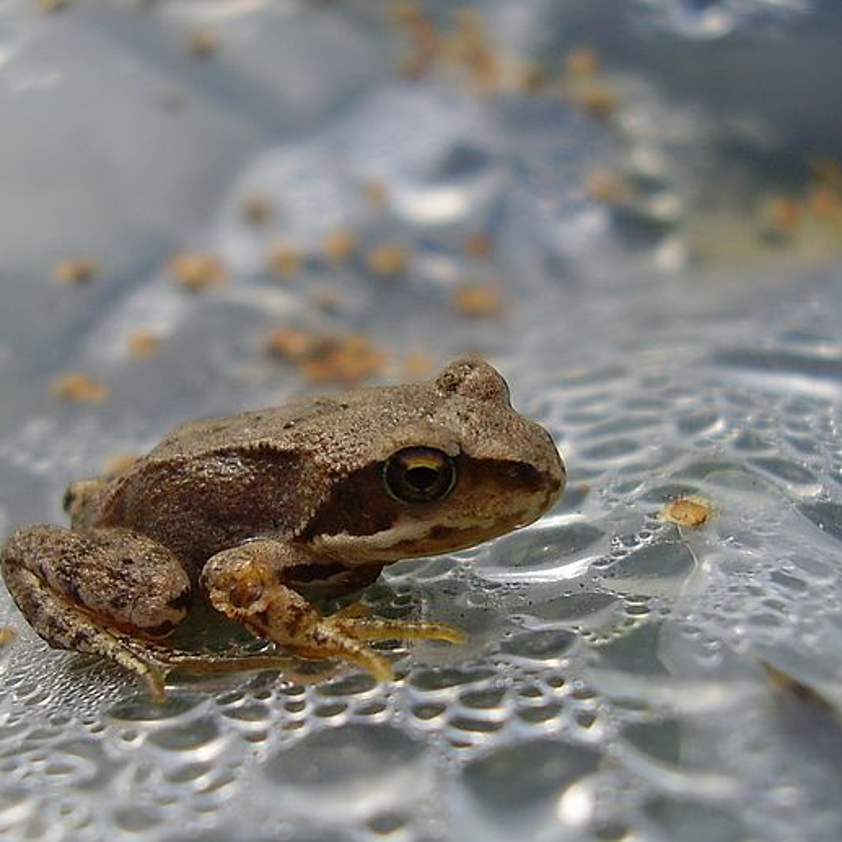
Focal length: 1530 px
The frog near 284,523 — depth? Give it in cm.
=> 4.8 cm.
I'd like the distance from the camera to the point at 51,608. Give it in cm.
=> 4.6 cm.
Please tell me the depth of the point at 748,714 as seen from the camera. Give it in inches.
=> 1.6 in.
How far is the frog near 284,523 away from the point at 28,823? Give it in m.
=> 0.012 m.
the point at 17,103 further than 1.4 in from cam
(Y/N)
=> Y.
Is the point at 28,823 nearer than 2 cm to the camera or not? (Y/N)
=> N.
